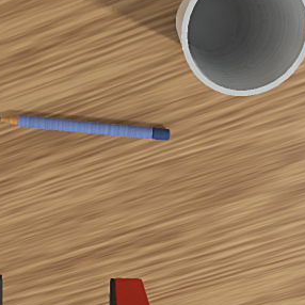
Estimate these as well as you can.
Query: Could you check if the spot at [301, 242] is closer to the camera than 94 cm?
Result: Yes
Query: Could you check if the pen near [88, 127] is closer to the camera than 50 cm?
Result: Yes
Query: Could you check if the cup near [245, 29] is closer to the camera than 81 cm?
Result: Yes
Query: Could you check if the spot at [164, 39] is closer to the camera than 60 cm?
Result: Yes
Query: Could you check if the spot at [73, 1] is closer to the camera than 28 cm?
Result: No
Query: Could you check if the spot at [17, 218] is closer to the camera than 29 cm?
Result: No
